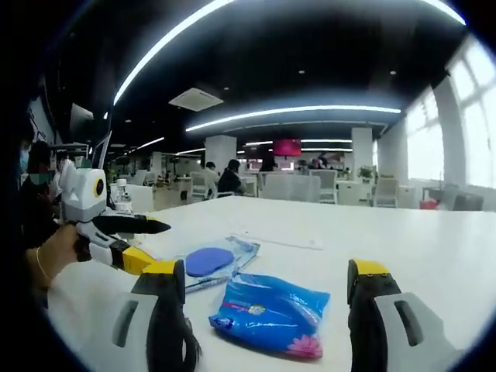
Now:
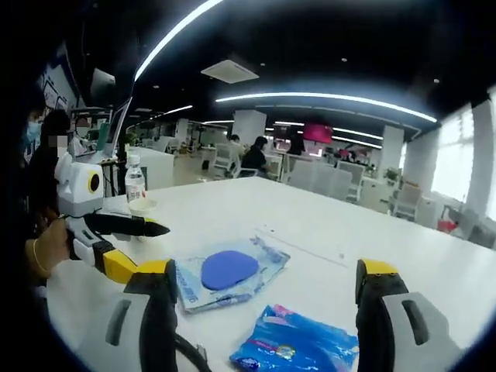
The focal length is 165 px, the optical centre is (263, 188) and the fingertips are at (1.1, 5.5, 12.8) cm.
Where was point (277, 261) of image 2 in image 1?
[250, 250]
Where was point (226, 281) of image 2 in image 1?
[206, 269]
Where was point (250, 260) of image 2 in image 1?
[226, 252]
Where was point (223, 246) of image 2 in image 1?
[202, 245]
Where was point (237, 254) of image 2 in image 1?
[215, 249]
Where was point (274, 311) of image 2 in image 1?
[245, 278]
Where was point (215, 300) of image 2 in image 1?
[197, 282]
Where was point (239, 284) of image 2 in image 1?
[218, 270]
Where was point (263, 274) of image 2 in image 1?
[239, 262]
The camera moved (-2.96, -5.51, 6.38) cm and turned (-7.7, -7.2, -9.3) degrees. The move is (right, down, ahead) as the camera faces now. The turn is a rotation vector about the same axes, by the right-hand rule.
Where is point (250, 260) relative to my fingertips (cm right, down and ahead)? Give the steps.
Same point in image 1: (226, 252)
Lens distortion: small
Corrected for the turn = (226, 252) rotated by (7.7, 7.2, 9.3) degrees = (241, 222)
Disparity in y = 222 − 260 = -38 px
Pixels from centre = 222 − 188 = 34 px
Depth = (focal length × move down − pixels from centre × move ahead) ÷ disparity = (165 × (-5.51) − 34 × 6.38) ÷ (-38) = (-909.15 − 216.92) ÷ (-38) = -1126.07 ÷ (-38) = 29.6 cm
Right of the camera ≈ -2.4 cm
Down from the camera ≈ 13.9 cm
From the fingertips = (right, down, depth) − fingertips = (-2.4, 13.9, 29.6) − (1.1, 5.5, 12.8) = (-3.5, 8.4, 16.8) cm
Between the fingers? no
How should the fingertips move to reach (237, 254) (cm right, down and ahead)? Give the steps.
Same point in image 1: (215, 249)
Lens distortion: small
Corrected for the turn = (215, 249) rotated by (7.7, 7.2, 9.3) degrees = (231, 217)
Disparity in y = 217 − 254 = -37 px
Pixels from centre = 217 − 188 = 29 px
Depth = (focal length × move down − pixels from centre × move ahead) ÷ disparity = (165 × (-5.51) − 29 × 6.38) ÷ (-37) = (-909.15 − 185.02) ÷ (-37) = -1094.17 ÷ (-37) = 29.6 cm
Right of the camera ≈ -4.9 cm
Down from the camera ≈ 12.7 cm
From the fingertips = (right, down, depth) − fingertips = (-4.9, 12.7, 29.6) − (1.1, 5.5, 12.8) = (-6.0, 7.2, 16.8) cm
Between the fingers? no
